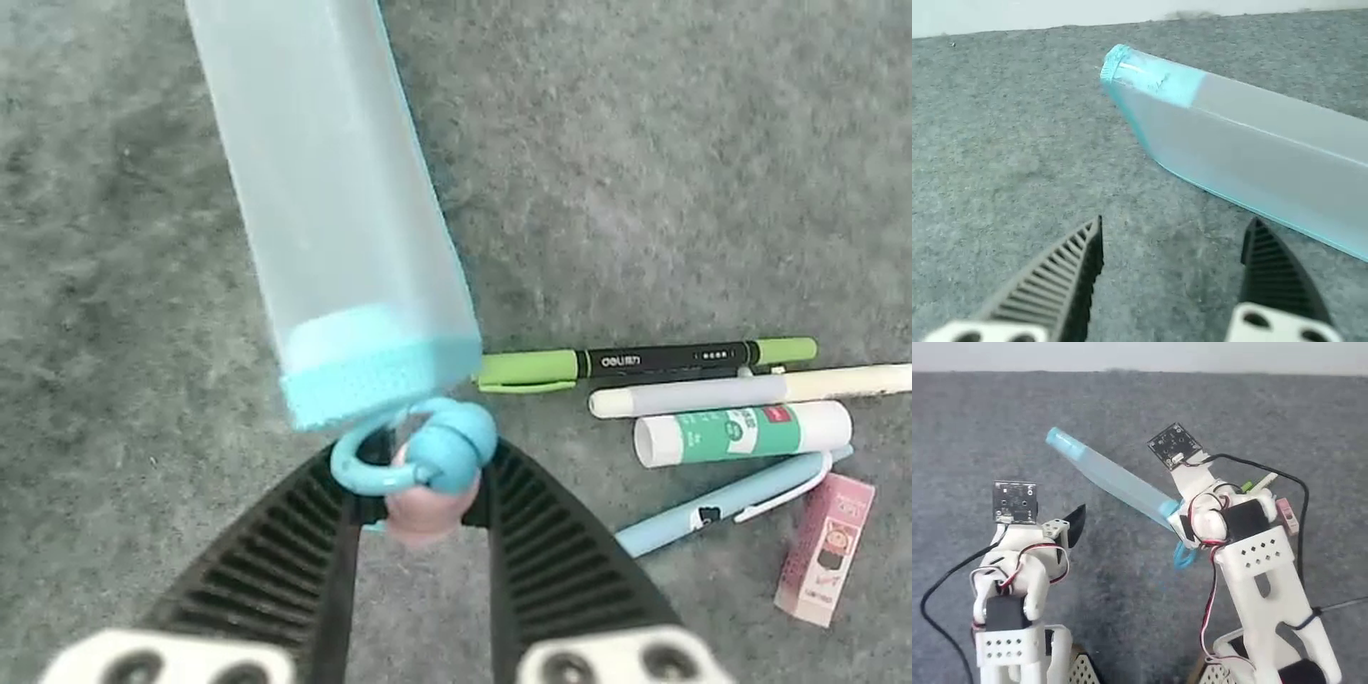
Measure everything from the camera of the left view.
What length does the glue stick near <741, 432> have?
87 millimeters

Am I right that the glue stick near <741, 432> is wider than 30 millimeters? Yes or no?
no

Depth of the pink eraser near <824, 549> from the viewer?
258 millimeters

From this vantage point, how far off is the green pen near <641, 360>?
255 millimeters

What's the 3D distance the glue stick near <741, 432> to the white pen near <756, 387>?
20 millimeters

